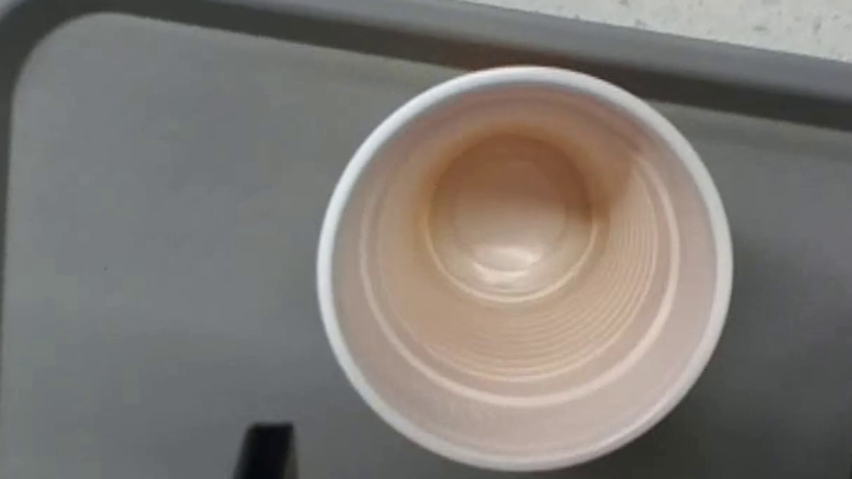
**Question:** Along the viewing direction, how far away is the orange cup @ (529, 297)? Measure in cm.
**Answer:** 34.7 centimetres.

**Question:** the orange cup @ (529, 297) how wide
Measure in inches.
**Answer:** 3.6 inches.

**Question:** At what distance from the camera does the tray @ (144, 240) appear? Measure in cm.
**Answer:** 36.3 centimetres.

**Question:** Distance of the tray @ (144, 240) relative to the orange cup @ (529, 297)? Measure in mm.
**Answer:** 136 millimetres.

